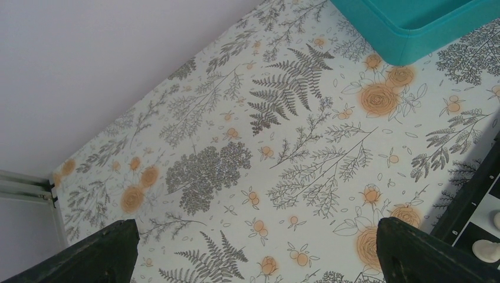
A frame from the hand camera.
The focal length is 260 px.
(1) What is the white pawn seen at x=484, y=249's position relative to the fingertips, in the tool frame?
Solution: Right by 19.8 cm / down by 10.5 cm / forward by 8.9 cm.
